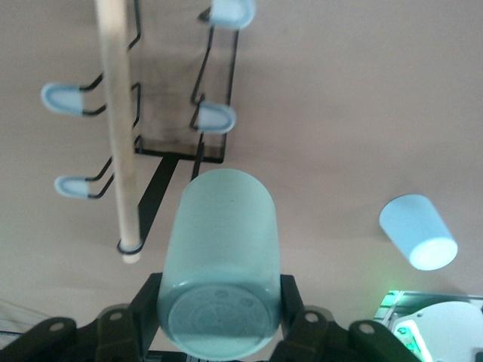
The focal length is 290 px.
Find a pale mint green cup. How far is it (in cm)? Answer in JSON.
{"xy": [219, 301], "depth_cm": 11.9}
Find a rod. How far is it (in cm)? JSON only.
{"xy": [121, 164], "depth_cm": 18.5}
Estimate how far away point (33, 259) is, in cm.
48.7
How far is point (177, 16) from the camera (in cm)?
29.6
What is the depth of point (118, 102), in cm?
16.5
